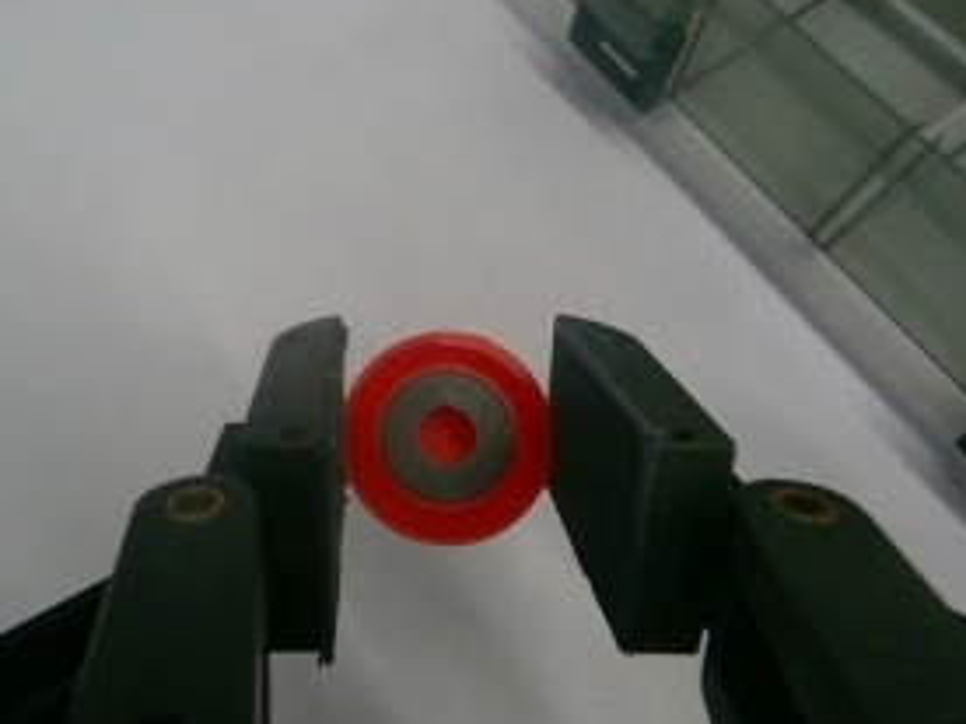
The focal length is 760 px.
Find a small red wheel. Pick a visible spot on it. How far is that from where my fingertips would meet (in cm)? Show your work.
Where the fingertips would meet: at (436, 393), depth ≈ 11.2 cm
Small red wheel: at (446, 407), depth ≈ 9.2 cm
Ahead = object depth − fingertip depth = 9.2 − 11.2 = -2.0 cm
Right of the fingertips ≈ 0.0 cm
Down from the fingertips ≈ 0.1 cm
Distance = √(ahead² + right² + down²) = √((-2.0)² + 0.0² + 0.1²) = 2.0 cm
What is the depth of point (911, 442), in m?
0.149
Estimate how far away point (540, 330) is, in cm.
16.2
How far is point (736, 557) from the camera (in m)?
0.067
